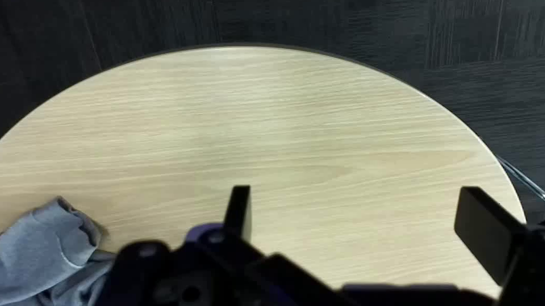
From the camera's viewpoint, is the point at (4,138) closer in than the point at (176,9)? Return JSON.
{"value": true}
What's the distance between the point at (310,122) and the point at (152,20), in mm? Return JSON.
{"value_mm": 959}
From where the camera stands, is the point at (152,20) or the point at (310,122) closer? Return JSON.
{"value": "point at (310,122)"}
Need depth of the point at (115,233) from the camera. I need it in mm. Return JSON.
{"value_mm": 539}
